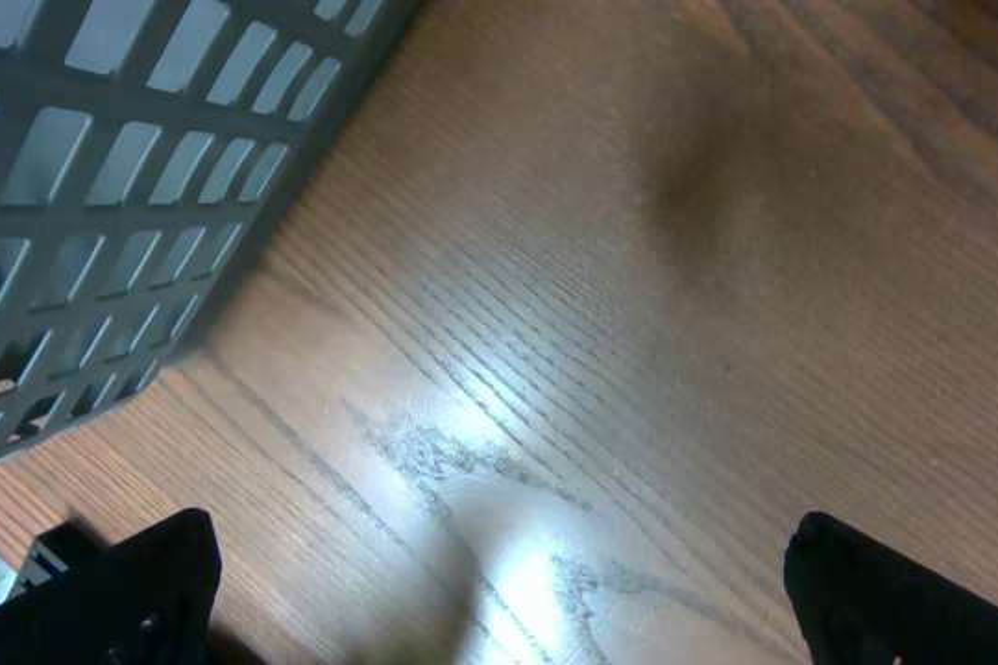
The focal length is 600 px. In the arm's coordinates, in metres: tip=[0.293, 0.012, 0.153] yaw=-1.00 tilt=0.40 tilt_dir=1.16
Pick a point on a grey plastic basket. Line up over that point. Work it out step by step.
Grey plastic basket: pixel (121, 122)
Where the gripper would land: (585, 365)
Offset right in the picture ≈ -0.103 m
Offset up in the picture ≈ 0.077 m
Picture right, in the arm's axes = (cos(yaw), sin(yaw)) = (cos(-1.00), sin(-1.00)) = (0.540, -0.841)
Picture up, in the arm's axes = (-sin(yaw), cos(yaw)) = (0.841, 0.540)
Move = offset right × picture right + offset up × picture up = -0.103 × (0.540, -0.841) + 0.077 × (0.841, 0.540) = (0.009, 0.128) m
Goal = tip + move = (0.293, 0.012) + (0.009, 0.128) = (0.302, 0.140) m
Distance to move = √(0.009² + 0.128²) = 0.128 m
Lined up before moving (within 0.02 m)? 0.128 ≥ 0.02, so no
